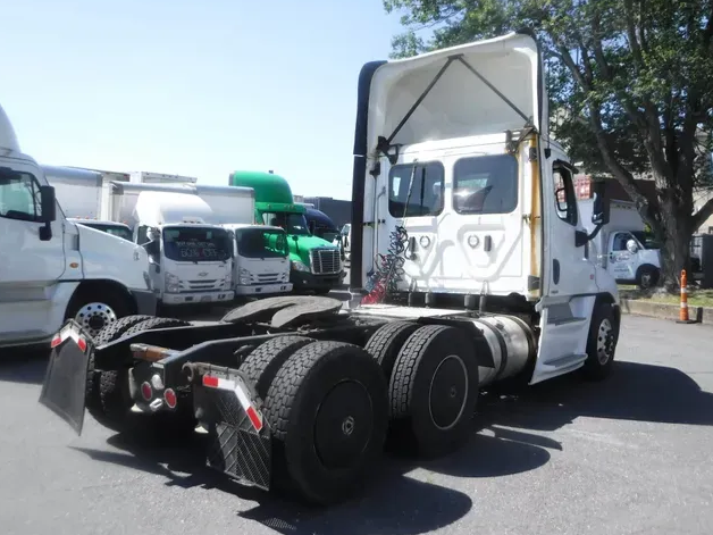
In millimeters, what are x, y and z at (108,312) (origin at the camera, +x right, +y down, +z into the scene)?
(-3373, 617, 9086)

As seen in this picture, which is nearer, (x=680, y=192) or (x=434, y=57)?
(x=434, y=57)

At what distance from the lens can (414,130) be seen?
25.1ft

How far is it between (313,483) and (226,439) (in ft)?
1.84

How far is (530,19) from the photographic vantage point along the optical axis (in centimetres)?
1664

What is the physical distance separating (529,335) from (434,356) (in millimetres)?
1849

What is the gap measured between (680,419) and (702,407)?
0.68 metres

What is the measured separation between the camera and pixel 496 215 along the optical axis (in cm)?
674

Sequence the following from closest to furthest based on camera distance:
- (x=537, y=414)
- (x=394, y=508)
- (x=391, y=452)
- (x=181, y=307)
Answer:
1. (x=394, y=508)
2. (x=391, y=452)
3. (x=537, y=414)
4. (x=181, y=307)

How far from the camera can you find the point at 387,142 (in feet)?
24.6

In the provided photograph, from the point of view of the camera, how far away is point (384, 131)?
7.61 meters

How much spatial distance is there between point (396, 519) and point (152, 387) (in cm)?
178

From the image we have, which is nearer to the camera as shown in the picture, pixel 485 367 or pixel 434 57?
pixel 485 367

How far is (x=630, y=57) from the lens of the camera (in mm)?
16132

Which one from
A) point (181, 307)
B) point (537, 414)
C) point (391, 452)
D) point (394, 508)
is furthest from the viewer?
point (181, 307)

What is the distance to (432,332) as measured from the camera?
5.08 metres

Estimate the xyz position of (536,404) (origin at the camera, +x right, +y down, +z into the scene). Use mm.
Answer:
(1828, 1395, 6807)

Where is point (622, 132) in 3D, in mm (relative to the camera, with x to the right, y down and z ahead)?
(7756, -3936, 19586)

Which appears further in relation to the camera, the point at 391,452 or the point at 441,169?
the point at 441,169

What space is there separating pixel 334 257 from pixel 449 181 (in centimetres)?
1123

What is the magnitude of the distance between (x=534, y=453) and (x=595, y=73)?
15305 millimetres

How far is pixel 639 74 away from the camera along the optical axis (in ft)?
49.7

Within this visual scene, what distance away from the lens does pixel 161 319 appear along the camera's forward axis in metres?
5.44
